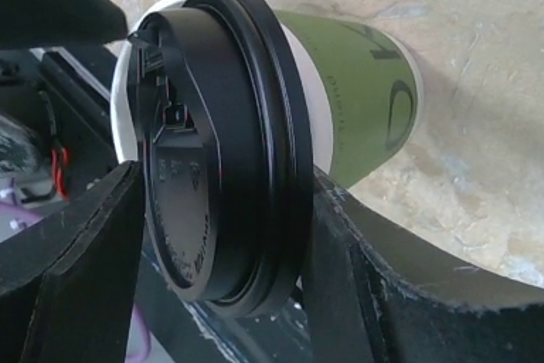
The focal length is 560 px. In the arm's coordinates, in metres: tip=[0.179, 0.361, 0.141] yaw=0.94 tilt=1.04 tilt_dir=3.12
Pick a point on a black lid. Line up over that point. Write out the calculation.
Black lid: pixel (216, 90)
Spot straight below the gripper: (217, 173)
Error right in the picture ≈ 0.020 m
Error up in the picture ≈ 0.024 m
Picture right, in the arm's axes = (cos(yaw), sin(yaw)) = (cos(0.94), sin(0.94)) = (0.590, 0.808)
Picture up, in the arm's axes = (-sin(yaw), cos(yaw)) = (-0.808, 0.590)
Move = error right * picture right + error up * picture up = 0.020 * (0.590, 0.808) + 0.024 * (-0.808, 0.590) = (-0.008, 0.030) m
Target = tip + move = (0.179, 0.361) + (-0.008, 0.030) = (0.171, 0.391) m
Length of the move = sqrt((-0.008)^2 + 0.030^2) = 0.031 m
Lined up before moving (within 0.02 m)? 0.031 >= 0.02, so no
